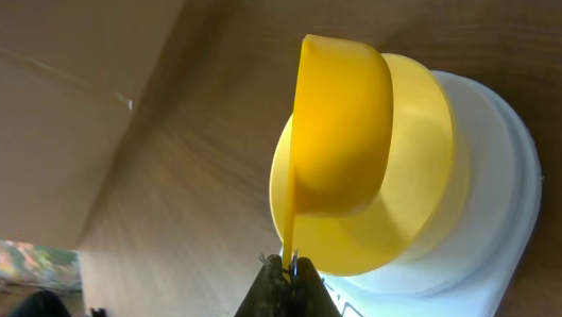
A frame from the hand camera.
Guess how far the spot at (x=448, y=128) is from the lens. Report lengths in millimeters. approximately 142 millimeters
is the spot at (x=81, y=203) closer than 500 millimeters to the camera no
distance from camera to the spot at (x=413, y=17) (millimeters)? approximately 288 millimeters
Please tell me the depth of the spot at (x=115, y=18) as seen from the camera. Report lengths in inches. approximately 31.8 inches
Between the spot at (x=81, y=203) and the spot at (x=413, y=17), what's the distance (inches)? approximately 34.7 inches
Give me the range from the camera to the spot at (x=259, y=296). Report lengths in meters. approximately 0.071 meters
